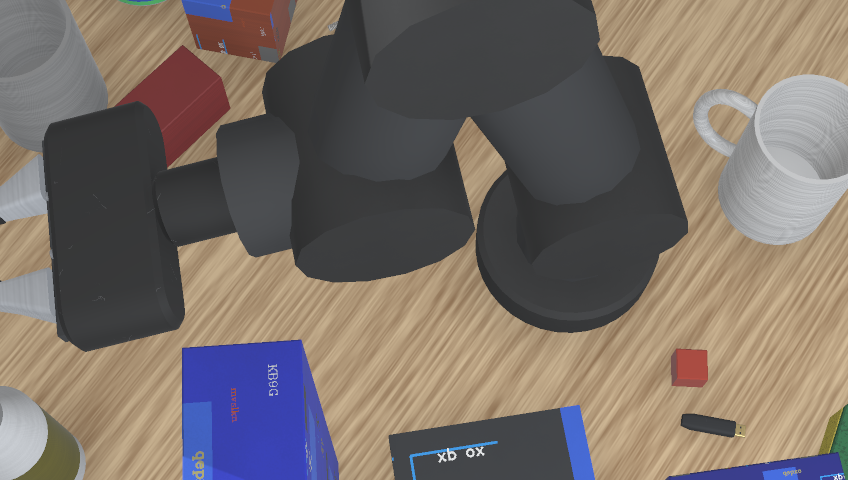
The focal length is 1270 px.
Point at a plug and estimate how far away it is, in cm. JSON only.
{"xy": [712, 425], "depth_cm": 82.2}
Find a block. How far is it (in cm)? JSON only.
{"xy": [689, 368], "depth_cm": 82.3}
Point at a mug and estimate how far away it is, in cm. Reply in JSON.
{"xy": [796, 142], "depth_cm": 88.4}
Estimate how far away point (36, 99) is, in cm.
82.9
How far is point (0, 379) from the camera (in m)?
0.840
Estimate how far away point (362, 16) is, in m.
0.481
